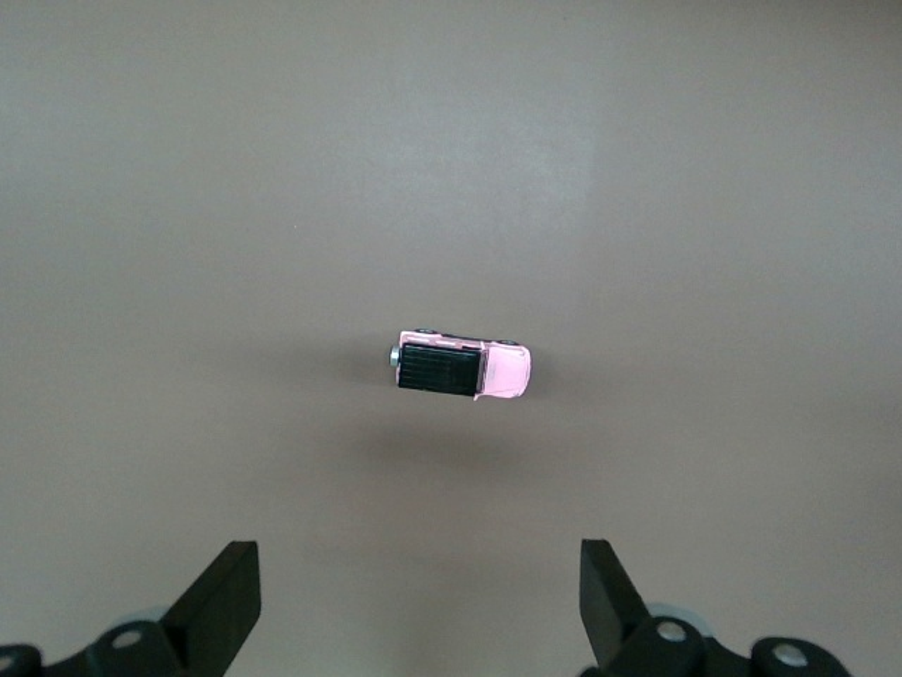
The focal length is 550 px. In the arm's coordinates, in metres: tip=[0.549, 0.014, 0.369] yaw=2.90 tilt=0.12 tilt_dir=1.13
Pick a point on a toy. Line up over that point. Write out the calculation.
Toy: at (430, 360)
Spot straight below the gripper: (452, 338)
Gap right in the picture: about -0.019 m
Gap up in the picture: about -0.016 m
Picture right, in the arm's axes = (cos(yaw), sin(yaw)) = (cos(2.90), sin(2.90)) = (-0.971, 0.239)
Picture up, in the arm's axes = (-sin(yaw), cos(yaw)) = (-0.239, -0.971)
Move = gap right * picture right + gap up * picture up = -0.019 * (-0.971, 0.239) + (-0.016) * (-0.239, -0.971) = (0.022, 0.011) m
Goal = tip + move = (0.549, 0.014) + (0.022, 0.011) = (0.571, 0.025) m
Length of the move = sqrt(0.022^2 + 0.011^2) = 0.025 m
Lined up before the move (within 0.02 m)? 0.025 >= 0.02, so no
